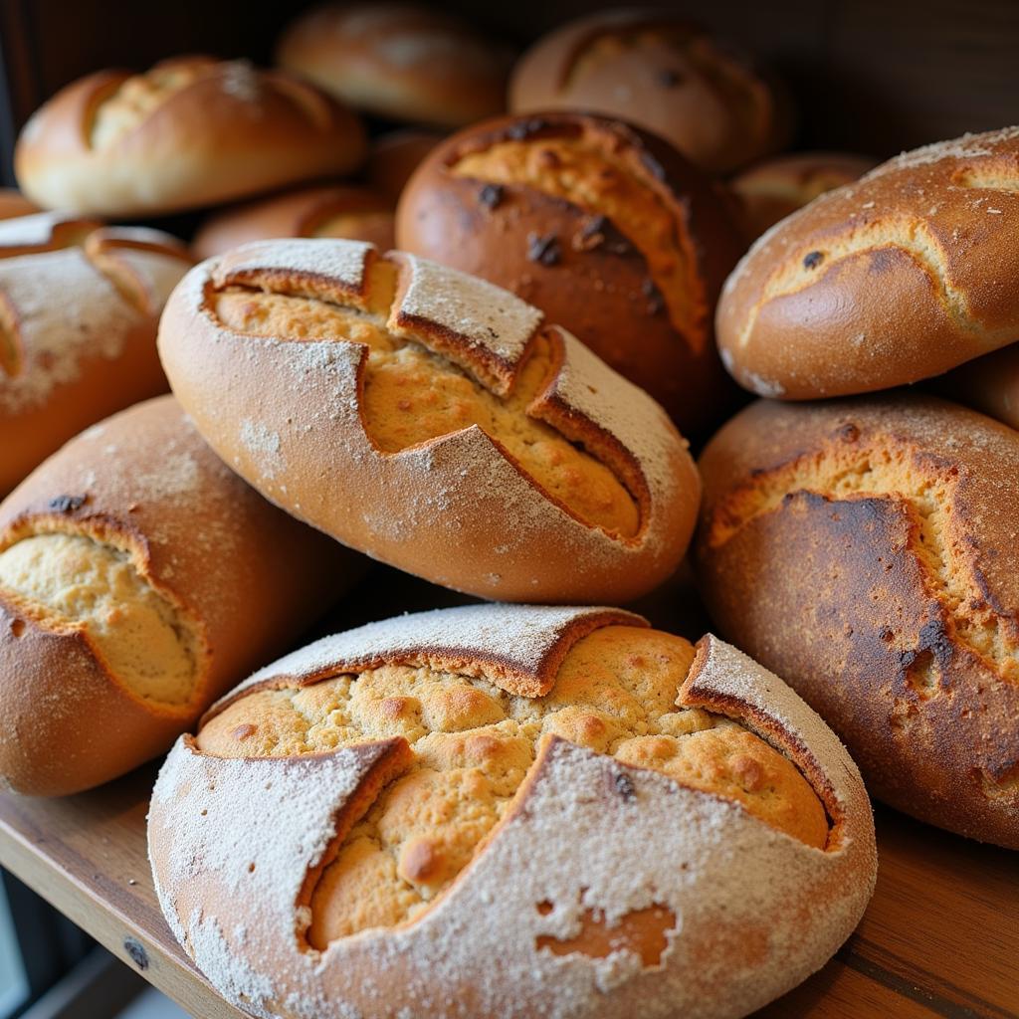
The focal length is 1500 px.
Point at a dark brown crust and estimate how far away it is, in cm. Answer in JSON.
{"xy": [583, 269], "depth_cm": 74.0}
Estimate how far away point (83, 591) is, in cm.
62.2
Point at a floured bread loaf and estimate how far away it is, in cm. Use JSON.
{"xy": [428, 420], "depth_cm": 61.3}
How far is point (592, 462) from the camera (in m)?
0.641
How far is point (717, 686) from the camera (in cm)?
57.2
